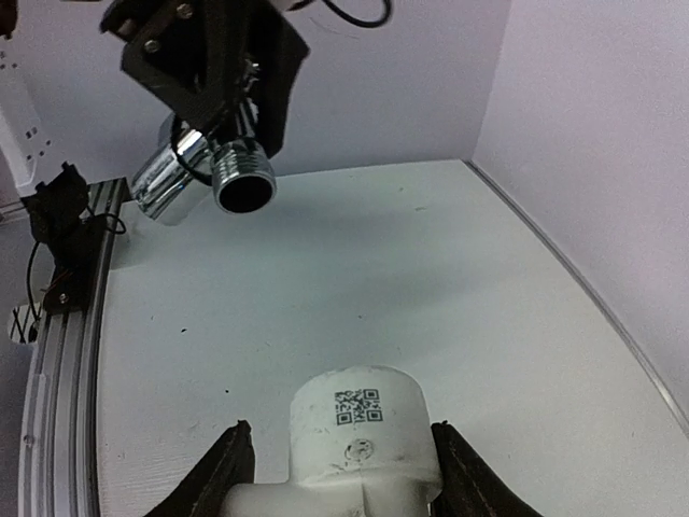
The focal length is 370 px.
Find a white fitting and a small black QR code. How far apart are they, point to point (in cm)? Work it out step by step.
White fitting: pixel (362, 455), depth ≈ 7.0 cm
Small black QR code: pixel (357, 406), depth ≈ 8.1 cm
Offset in the image plane ≈ 0.7 cm
Depth offset = 8.1 - 7.0 = 1.1 cm
Straight-line distance = √(offset in the image plane² + depth offset²) = √(0.7² + 1.1²) = 1.3 cm
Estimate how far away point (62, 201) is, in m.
0.377
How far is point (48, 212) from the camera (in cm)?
36.0
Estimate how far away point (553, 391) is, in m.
0.384
